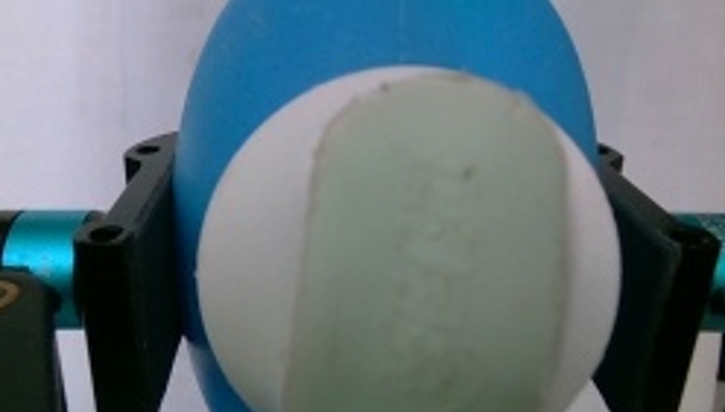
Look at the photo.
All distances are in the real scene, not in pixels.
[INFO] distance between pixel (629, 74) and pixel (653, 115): 0.9 inches
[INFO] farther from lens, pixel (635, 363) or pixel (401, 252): pixel (635, 363)
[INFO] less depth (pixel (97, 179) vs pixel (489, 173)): pixel (489, 173)
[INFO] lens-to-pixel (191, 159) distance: 3.3 inches
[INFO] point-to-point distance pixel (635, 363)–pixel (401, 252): 1.6 inches
